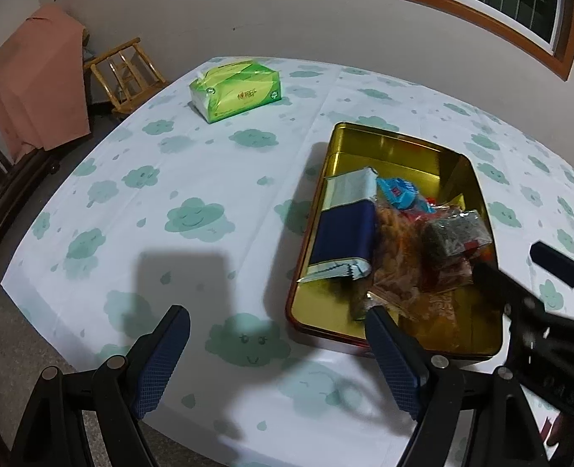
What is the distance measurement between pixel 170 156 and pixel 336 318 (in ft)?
0.975

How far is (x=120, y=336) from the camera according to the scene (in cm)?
18.8

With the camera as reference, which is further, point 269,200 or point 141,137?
point 141,137

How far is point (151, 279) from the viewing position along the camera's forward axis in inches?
8.70

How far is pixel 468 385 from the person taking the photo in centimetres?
5.8

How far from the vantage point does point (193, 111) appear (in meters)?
0.396

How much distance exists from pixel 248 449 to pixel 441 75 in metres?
1.363

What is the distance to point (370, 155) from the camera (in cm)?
29.7

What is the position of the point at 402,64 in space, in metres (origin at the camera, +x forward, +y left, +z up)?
(0.911, -0.534, 0.769)

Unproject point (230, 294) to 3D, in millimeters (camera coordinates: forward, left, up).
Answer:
(214, 48, -52)

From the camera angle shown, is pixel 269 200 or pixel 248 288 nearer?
pixel 248 288

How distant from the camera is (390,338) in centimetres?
8.5

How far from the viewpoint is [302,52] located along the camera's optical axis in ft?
3.376

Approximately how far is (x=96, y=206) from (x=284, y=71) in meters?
0.457

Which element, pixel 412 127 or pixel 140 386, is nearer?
pixel 140 386

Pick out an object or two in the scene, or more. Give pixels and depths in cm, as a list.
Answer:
- light blue packet (398, 193): 21.3 cm
- gold tin (396, 141): 27.1 cm
- desk (203, 189): 28.5 cm
- green tissue pack (237, 90): 34.9 cm
- grey block (453, 235): 17.4 cm
- dark blue packet (346, 240): 20.4 cm

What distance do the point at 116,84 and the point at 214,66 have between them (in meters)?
1.312

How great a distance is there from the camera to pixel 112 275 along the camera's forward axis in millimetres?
223
